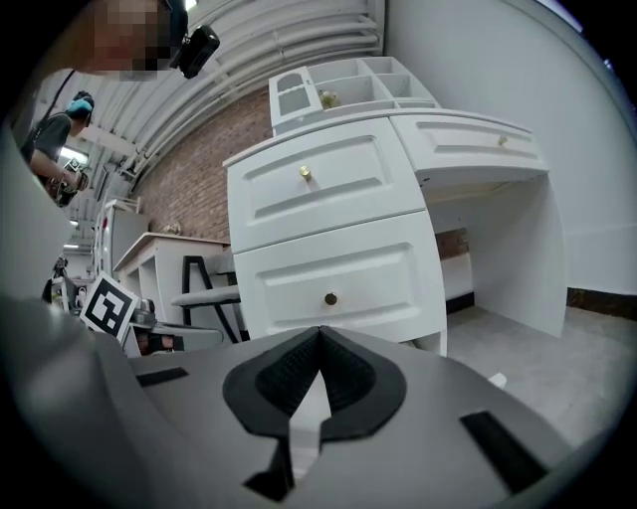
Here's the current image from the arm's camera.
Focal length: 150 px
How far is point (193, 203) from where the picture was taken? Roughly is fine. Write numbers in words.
One thousand two hundred three millimetres

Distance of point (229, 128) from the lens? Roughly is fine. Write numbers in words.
One thousand one hundred sixty-four millimetres

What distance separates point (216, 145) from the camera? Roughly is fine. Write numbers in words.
One thousand one hundred eighty-four millimetres

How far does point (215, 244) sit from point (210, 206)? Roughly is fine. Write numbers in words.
Five hundred thirty-two millimetres

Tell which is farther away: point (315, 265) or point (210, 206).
Point (210, 206)

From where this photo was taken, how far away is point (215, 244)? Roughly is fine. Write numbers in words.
Eight hundred eighty-three millimetres

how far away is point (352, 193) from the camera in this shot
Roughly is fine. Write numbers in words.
Two hundred fifty millimetres

